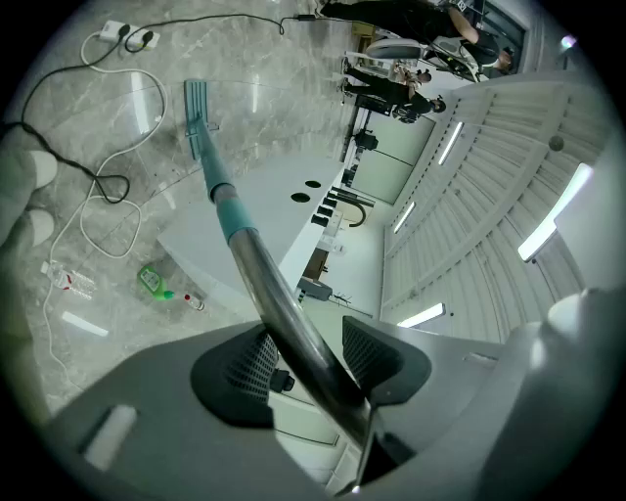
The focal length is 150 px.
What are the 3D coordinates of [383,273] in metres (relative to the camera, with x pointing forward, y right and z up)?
(4.562, 2.329, -0.798)

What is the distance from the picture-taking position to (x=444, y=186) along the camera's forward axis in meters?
2.75

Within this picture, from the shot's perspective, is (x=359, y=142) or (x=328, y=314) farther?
(x=359, y=142)

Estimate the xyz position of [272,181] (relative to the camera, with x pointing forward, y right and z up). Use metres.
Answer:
(0.873, -0.260, 0.433)

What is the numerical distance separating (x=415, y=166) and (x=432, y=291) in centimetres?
440.7

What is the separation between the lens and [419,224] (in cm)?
370.7

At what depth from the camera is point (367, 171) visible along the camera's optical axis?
16.696ft

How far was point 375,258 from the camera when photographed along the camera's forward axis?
4.95 metres

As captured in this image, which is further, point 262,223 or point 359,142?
point 359,142

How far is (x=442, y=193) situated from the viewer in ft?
9.39

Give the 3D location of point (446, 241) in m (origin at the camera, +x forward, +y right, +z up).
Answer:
(2.388, 2.695, 0.165)

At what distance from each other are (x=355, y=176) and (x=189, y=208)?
5.93 metres

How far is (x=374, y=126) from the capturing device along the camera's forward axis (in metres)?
3.85

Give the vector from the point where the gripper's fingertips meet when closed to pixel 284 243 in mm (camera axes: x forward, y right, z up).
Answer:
(463, -123, 78)

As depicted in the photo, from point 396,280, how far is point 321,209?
399.9cm

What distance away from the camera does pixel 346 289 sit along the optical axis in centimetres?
411.6

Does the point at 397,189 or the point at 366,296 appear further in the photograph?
the point at 397,189

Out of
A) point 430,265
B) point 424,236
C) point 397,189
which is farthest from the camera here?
point 397,189

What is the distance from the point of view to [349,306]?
3.85 metres

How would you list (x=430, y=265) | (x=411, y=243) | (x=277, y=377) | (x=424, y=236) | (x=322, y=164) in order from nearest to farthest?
(x=322, y=164), (x=277, y=377), (x=430, y=265), (x=424, y=236), (x=411, y=243)

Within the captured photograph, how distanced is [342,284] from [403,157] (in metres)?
4.90

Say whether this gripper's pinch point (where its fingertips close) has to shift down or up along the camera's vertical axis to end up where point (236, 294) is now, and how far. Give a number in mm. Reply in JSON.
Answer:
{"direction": "down", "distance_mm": 94}

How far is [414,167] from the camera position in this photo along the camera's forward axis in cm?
431.0

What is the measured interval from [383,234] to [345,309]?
143.43 inches

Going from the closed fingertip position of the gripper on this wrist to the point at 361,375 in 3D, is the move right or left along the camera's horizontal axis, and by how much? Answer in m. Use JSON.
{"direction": "right", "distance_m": 0.022}

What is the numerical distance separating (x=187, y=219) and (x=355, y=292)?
165.77 inches

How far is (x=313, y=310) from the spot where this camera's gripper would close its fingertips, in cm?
390.7
